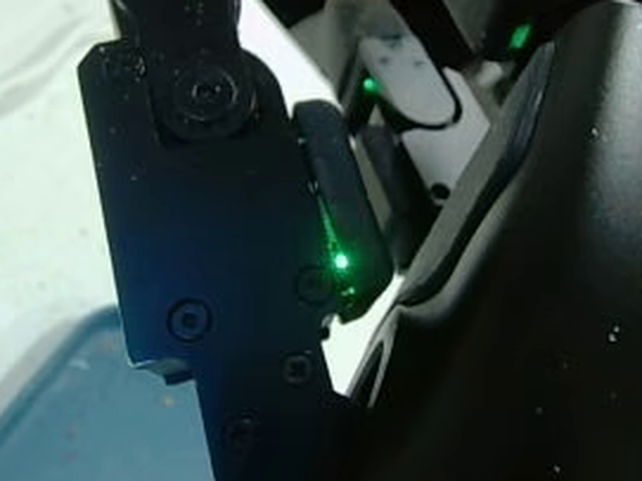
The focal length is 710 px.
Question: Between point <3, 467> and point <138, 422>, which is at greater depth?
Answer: point <138, 422>

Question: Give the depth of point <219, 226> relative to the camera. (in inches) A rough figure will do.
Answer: 3

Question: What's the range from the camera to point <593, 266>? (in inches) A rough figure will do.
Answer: 2

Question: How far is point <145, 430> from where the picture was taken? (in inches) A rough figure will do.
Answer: 11

